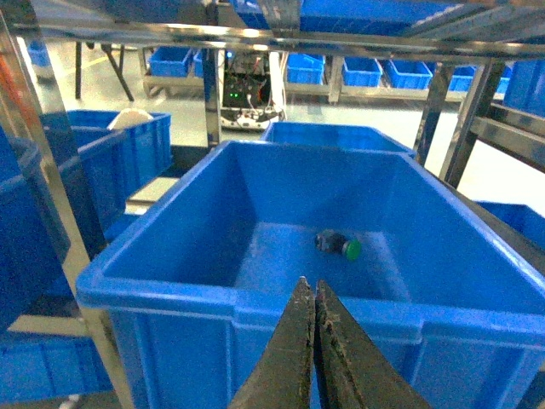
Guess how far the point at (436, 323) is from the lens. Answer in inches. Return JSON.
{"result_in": 8.3}

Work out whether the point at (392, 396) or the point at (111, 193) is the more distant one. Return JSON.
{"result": "point at (111, 193)"}

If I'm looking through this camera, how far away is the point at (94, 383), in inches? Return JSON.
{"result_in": 29.3}

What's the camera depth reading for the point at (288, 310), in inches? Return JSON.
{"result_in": 3.3}

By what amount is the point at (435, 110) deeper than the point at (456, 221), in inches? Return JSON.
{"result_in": 23.2}

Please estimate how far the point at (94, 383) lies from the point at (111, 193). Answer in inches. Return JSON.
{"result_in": 16.9}

